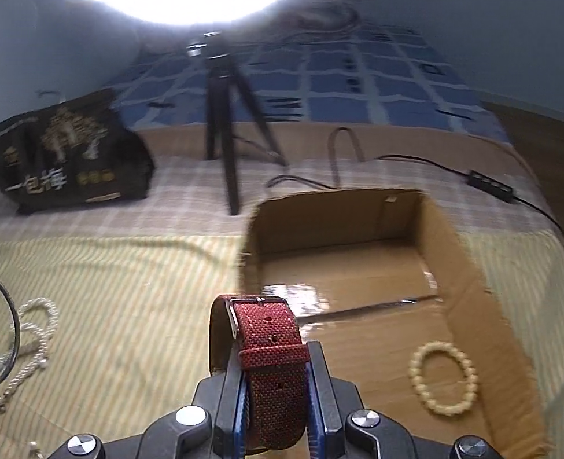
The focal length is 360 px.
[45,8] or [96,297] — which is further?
[45,8]

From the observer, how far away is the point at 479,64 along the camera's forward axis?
140.3cm

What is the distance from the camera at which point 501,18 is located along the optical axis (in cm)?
120.8

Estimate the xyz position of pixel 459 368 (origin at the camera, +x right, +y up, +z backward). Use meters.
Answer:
(0.145, -0.110, -0.247)

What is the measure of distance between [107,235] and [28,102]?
547 mm

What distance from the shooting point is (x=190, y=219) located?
0.399m

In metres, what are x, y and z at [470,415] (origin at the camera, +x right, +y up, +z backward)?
(0.144, -0.137, -0.215)

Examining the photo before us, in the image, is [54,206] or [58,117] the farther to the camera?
[54,206]

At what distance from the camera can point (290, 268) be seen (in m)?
0.330

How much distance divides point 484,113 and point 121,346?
2.527 feet

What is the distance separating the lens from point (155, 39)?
1012 mm

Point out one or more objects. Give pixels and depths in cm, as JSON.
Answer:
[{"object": "cardboard box", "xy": [489, 316], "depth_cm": 22.9}, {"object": "red watch", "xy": [271, 363], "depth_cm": 9.7}]

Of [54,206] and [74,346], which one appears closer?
[74,346]

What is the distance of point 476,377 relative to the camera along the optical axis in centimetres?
23.1

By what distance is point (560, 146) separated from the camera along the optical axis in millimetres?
1237

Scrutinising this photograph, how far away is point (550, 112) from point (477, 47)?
1.880 feet

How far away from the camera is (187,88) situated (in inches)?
29.39

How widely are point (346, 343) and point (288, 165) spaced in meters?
0.270
